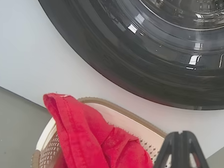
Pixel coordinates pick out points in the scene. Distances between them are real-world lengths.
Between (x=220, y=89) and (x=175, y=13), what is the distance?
0.152 m

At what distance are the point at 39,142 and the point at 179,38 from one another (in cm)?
30.1

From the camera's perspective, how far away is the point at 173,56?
42.1 centimetres

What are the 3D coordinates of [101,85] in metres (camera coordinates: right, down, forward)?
(-0.019, 0.003, 0.517)

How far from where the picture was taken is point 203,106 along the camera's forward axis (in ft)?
1.353

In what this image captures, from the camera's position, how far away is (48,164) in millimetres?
466

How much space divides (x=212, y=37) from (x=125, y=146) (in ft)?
0.903

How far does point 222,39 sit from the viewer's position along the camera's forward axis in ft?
1.250

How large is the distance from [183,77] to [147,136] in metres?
0.171

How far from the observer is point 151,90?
0.444 m

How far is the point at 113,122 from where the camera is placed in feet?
1.708

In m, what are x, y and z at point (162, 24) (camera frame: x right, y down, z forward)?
(0.088, -0.104, 0.417)

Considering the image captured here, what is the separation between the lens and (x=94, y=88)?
0.530 meters

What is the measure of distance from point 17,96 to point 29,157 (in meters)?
0.138

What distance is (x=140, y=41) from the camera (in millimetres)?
433

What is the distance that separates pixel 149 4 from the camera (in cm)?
41.1

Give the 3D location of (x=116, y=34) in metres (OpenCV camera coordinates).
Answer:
(0.011, -0.086, 0.438)

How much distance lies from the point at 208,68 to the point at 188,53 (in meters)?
0.045
